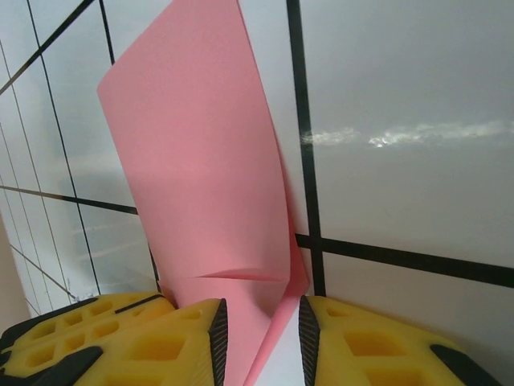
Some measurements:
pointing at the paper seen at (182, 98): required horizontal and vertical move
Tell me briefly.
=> Approximately 0.029m to the left and 0.053m up.
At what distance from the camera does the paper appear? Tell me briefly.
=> About 0.113m.
